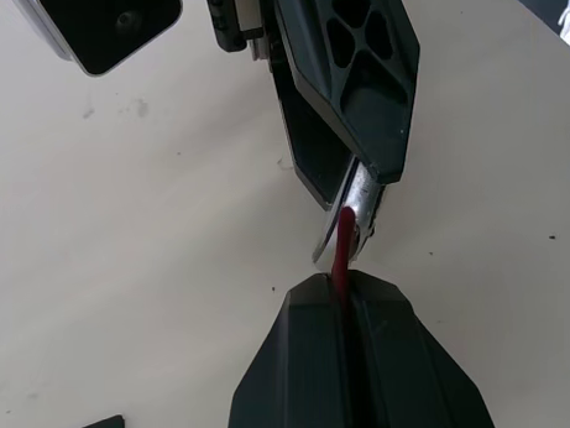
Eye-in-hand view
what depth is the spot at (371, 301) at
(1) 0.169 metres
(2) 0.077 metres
(2)
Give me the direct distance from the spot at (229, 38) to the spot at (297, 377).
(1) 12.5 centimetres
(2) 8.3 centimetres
(1)
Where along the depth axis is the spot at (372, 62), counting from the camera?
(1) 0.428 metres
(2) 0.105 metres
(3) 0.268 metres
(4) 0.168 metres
(2)
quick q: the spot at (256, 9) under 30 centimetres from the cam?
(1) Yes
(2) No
(1)
